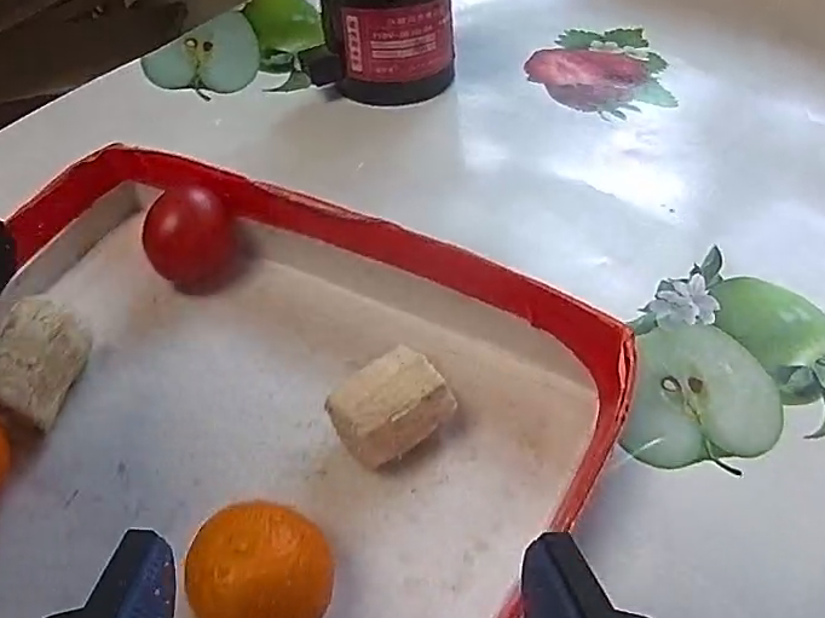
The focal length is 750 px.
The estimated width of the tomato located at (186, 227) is 29 mm.
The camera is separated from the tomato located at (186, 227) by 233 mm.
